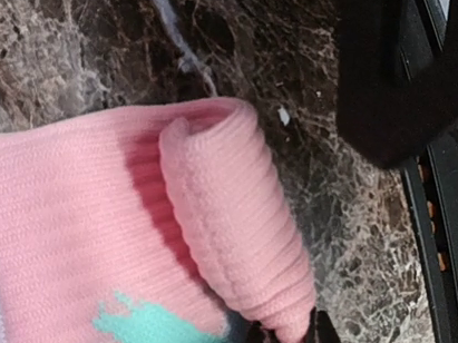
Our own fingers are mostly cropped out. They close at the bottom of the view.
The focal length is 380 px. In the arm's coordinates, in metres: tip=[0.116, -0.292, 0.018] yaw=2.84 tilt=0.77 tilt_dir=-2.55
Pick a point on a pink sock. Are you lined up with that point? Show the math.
Pink sock: pixel (94, 232)
Spot straight below the gripper: (273, 316)
Error right in the picture ≈ -0.049 m
Error up in the picture ≈ 0.029 m
Picture right, in the arm's axes = (cos(yaw), sin(yaw)) = (cos(2.84), sin(2.84)) = (-0.955, 0.297)
Picture up, in the arm's axes = (-sin(yaw), cos(yaw)) = (-0.297, -0.955)
Move = error right × picture right + error up × picture up = -0.049 × (-0.955, 0.297) + 0.029 × (-0.297, -0.955) = (0.038, -0.042) m
New position = tip + move = (0.116, -0.292) + (0.038, -0.042) = (0.154, -0.334) m
Distance to move = √(0.038² + (-0.042)²) = 0.057 m
Lined up (within 0.02 m)? 0.057 ≥ 0.02, so no
